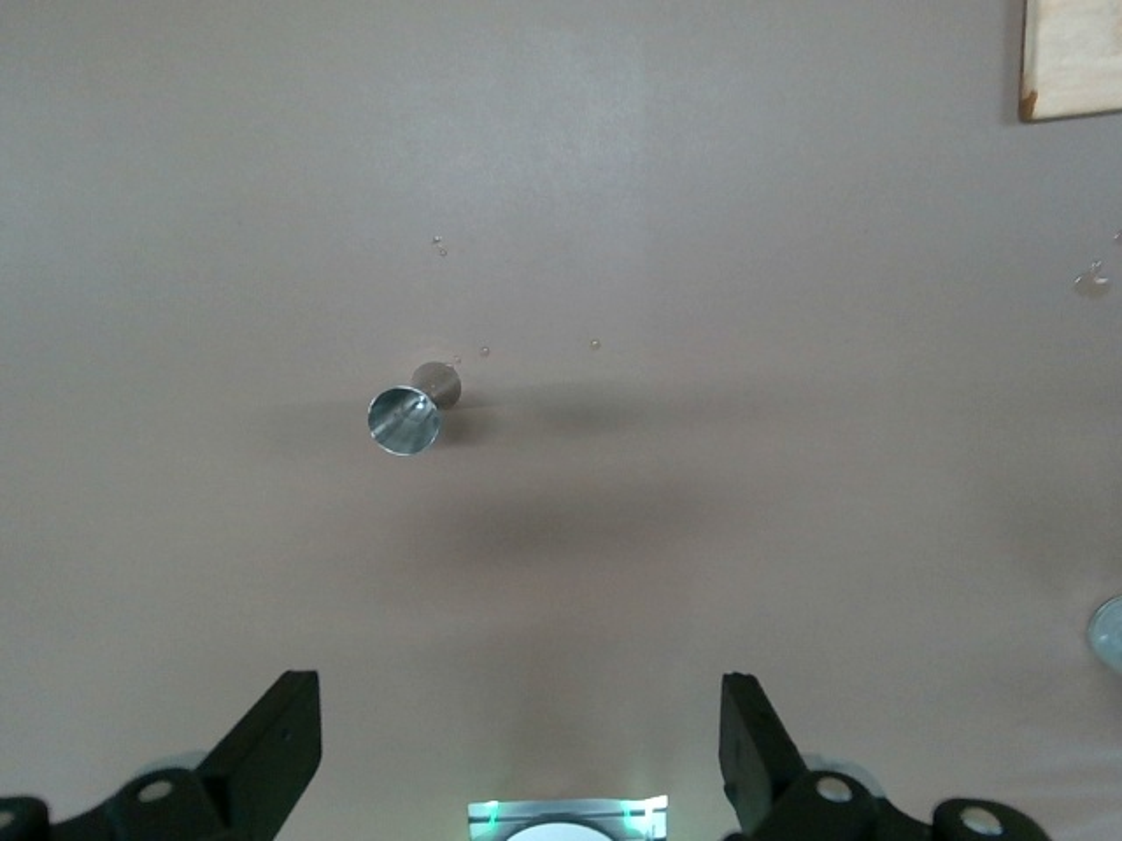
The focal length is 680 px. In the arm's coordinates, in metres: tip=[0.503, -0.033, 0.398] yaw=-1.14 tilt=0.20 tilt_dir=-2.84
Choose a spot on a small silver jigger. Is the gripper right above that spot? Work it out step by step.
Small silver jigger: at (414, 412)
Going straight down, the gripper lands at: (567, 360)
Offset right in the picture ≈ -0.101 m
Offset up in the picture ≈ -0.013 m
Picture right, in the arm's axes = (cos(yaw), sin(yaw)) = (cos(-1.14), sin(-1.14)) = (0.418, -0.909)
Picture up, in the arm's axes = (-sin(yaw), cos(yaw)) = (0.909, 0.418)
Move = offset right · picture right + offset up · picture up = -0.101 · (0.418, -0.909) + (-0.013) · (0.909, 0.418) = (-0.054, 0.086) m
Target = tip + move = (0.503, -0.033) + (-0.054, 0.086) = (0.449, 0.053) m
Distance to move = √((-0.054)² + 0.086²) = 0.102 m
Lined up (within 0.02 m)? 0.102 ≥ 0.02, so no
